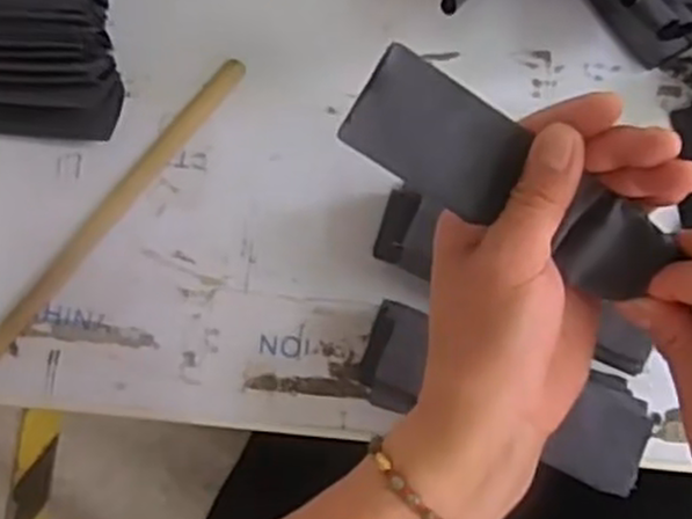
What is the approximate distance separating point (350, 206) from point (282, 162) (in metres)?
0.052

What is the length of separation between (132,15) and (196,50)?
0.047 m

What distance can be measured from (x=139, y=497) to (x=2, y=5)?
36.54 inches

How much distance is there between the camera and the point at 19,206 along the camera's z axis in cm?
53.6

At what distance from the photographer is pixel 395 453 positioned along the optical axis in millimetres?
337

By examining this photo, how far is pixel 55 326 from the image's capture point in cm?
51.9

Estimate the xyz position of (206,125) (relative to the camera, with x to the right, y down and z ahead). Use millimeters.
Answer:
(-88, -85, 548)

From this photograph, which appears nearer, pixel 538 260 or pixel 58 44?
pixel 538 260

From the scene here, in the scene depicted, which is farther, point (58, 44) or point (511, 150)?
point (58, 44)

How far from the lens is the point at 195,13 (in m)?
0.560

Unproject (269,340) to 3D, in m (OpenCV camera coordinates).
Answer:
(-0.046, 0.048, 0.517)

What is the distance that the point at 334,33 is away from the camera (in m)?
0.557

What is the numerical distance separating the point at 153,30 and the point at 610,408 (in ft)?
1.199

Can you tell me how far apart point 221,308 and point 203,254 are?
0.036 meters

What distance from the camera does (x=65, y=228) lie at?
0.532 metres

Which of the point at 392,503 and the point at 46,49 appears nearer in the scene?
the point at 392,503

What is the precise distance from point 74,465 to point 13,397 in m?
0.812

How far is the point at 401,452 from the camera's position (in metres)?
0.336

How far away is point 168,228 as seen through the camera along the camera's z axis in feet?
1.736

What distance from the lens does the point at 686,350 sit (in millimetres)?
333

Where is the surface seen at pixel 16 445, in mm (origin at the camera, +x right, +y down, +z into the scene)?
(-481, 272, 1265)
